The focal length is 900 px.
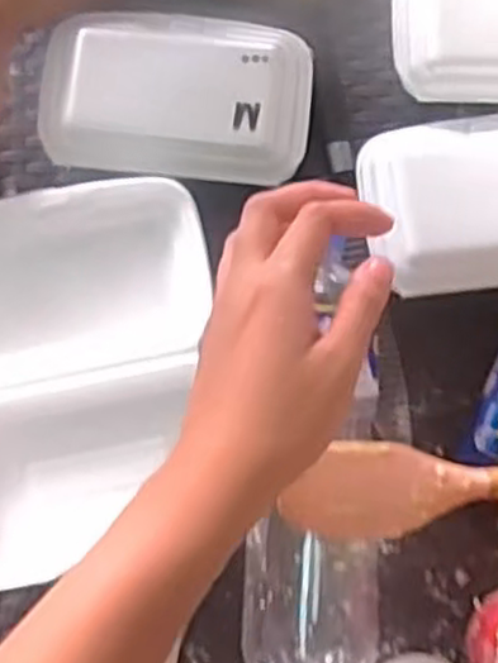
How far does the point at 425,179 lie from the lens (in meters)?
0.570

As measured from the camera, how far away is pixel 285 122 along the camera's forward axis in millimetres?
584

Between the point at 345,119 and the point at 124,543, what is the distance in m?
0.365

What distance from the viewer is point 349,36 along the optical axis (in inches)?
24.52

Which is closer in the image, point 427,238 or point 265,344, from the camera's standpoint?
point 265,344

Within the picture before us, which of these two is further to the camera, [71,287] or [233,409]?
[71,287]

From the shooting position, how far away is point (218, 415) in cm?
36.2

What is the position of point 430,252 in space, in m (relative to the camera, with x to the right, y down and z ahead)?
(0.114, -0.050, 0.565)

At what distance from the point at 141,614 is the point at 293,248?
0.506 ft

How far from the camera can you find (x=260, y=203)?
1.318 feet

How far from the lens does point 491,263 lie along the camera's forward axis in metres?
0.569

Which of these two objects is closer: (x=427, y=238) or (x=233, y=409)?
(x=233, y=409)

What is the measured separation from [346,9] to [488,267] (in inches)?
8.39

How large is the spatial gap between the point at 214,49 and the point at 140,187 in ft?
0.341

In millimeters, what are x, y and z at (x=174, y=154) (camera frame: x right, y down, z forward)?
(-49, -116, 577)

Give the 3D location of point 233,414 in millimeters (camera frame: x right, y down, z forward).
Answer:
(-6, 32, 358)

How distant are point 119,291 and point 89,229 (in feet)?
0.148

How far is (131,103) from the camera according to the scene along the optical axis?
57.0 cm

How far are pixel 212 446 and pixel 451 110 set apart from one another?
0.366m

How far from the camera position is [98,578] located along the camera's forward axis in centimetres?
34.9

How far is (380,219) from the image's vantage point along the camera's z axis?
1.277 feet
